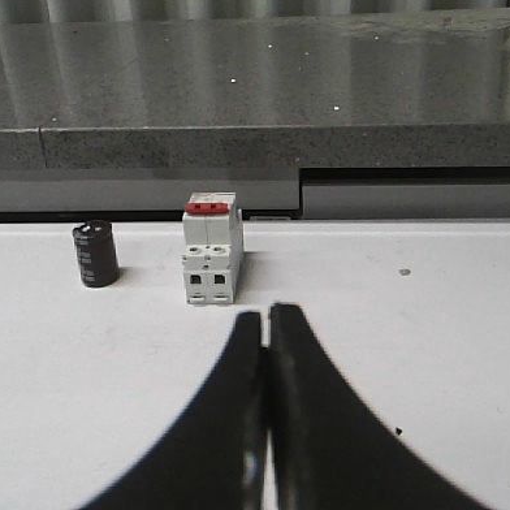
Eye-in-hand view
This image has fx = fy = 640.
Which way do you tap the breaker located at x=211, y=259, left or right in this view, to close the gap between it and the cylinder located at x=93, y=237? left
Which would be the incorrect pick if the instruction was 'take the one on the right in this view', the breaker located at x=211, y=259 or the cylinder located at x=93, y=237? the cylinder
